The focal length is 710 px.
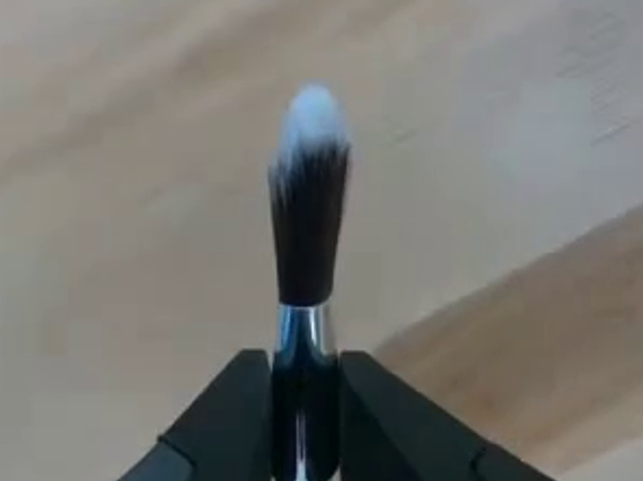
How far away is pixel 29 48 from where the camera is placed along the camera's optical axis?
139 mm

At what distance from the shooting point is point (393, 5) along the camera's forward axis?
0.477 feet

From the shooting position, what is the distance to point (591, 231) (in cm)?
15.4

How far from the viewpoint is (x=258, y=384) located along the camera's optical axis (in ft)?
0.298

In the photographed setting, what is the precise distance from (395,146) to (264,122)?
0.089ft

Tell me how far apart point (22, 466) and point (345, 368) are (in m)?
0.089

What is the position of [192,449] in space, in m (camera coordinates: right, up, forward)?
(-0.013, -0.021, 0.070)

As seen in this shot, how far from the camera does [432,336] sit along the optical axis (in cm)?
15.3

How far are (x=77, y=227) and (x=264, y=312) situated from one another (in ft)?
0.142

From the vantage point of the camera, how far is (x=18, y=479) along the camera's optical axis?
14.7 centimetres

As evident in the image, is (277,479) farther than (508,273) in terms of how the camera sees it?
No

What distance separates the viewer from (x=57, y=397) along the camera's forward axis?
0.146 metres

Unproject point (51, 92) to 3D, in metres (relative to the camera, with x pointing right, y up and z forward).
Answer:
(-0.055, 0.030, 0.140)

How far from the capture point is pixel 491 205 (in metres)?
0.151

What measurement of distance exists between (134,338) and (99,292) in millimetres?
12

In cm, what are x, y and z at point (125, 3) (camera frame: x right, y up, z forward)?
(-4.0, 4.8, 14.0)

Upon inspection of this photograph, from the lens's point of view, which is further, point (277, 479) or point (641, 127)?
point (641, 127)

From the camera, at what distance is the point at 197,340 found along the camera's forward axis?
148 millimetres

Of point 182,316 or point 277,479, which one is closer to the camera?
point 277,479

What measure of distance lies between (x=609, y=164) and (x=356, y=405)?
0.301 feet

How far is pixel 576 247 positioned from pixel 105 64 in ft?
0.343
